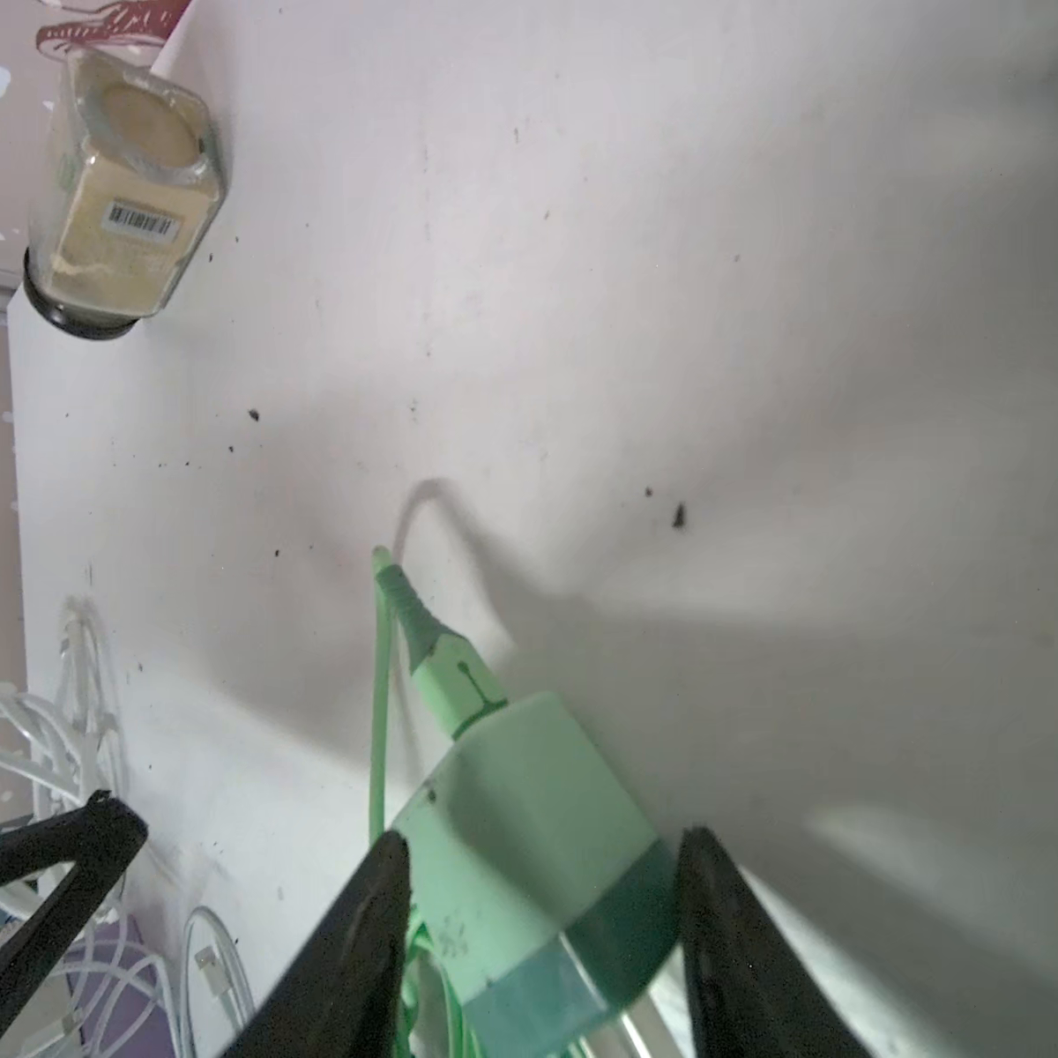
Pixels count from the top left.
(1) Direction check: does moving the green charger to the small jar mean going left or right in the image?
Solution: left
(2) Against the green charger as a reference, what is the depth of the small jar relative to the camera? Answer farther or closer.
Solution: farther
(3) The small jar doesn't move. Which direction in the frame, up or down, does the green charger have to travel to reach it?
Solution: up
